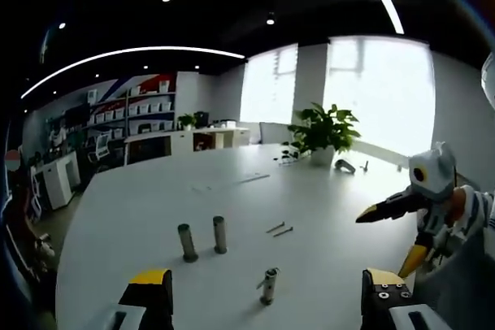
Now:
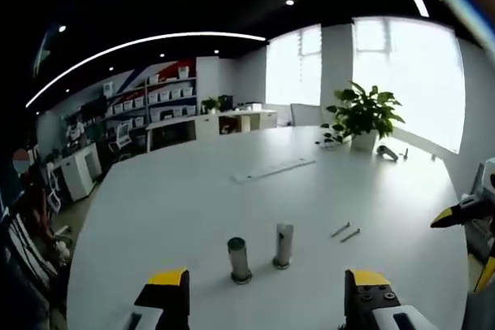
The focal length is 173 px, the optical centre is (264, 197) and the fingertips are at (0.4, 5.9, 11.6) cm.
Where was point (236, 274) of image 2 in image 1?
[186, 256]
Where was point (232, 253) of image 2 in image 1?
[181, 236]
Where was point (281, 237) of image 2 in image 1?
[217, 227]
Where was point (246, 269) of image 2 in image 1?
[193, 251]
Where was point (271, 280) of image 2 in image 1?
[212, 261]
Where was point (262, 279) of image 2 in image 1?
[206, 260]
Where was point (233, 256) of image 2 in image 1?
[183, 240]
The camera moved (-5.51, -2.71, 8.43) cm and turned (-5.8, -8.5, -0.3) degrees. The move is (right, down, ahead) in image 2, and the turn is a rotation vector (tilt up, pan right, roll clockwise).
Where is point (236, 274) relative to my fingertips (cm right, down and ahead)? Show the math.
Match in image 1: (186, 256)
Lens distortion: noticeable, but triangulation still works here
Corrected for the turn = (186, 256) rotated by (5.8, 8.5, 0.3) degrees = (217, 234)
Parallax in y = 234 − 274 = -40 px
Pixels from centre = 234 − 197 = 37 px
Depth = (focal length × move down − pixels from centre × move ahead) / parallax = (173 × (-2.71) − 37 × 8.43) / (-40) = (-468.83 − 311.91) / (-40) = -780.74 / (-40) = 19.5 cm
Right of the camera ≈ -3.5 cm
Down from the camera ≈ 9.4 cm
From the fingertips = (right, down, depth) − fingertips = (-3.5, 9.4, 19.5) − (0.4, 5.9, 11.6) = (-3.9, 3.5, 7.9) cm
Would the fingertips close on that exact spot? no
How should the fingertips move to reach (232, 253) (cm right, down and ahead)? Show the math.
Match in image 1: (181, 236)
Lens distortion: small
Corrected for the turn = (181, 236) rotated by (5.8, 8.5, 0.3) degrees = (212, 216)
Parallax in y = 216 − 253 = -37 px
Pixels from centre = 216 − 197 = 19 px
Depth = (focal length × move down − pixels from centre × move ahead) / parallax = (173 × (-2.71) − 19 × 8.43) / (-37) = (-468.83 − 160.17) / (-37) = -629 / (-37) = 17.0 cm
Right of the camera ≈ -3.3 cm
Down from the camera ≈ 5.8 cm
From the fingertips = (right, down, depth) − fingertips = (-3.3, 5.8, 17.0) − (0.4, 5.9, 11.6) = (-3.7, -0.1, 5.4) cm
Would the fingertips close on that exact spot? no
